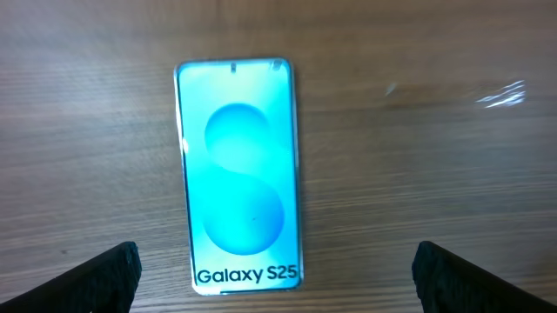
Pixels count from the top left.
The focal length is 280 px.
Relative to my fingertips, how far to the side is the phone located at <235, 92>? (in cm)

2.6 centimetres left.

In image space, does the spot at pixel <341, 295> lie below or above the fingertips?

Below.

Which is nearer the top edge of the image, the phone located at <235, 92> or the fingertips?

The phone located at <235, 92>.

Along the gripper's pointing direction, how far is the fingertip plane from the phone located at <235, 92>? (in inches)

4.0 inches.

